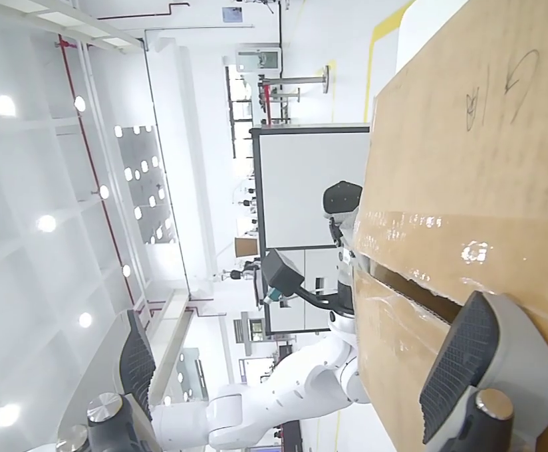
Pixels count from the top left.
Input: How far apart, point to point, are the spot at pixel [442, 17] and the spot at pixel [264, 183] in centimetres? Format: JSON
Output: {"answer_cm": 60}
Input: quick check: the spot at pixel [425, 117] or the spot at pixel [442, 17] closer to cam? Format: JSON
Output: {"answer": "spot at pixel [425, 117]"}
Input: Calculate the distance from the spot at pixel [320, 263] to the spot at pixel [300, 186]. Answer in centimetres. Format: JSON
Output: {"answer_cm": 27}
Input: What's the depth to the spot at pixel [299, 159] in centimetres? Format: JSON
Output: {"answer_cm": 97}
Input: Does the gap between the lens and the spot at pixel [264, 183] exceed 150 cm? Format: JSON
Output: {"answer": false}
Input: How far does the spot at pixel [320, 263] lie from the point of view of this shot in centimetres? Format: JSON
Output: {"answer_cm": 107}
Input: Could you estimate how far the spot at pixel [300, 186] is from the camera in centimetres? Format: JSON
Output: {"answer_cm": 99}
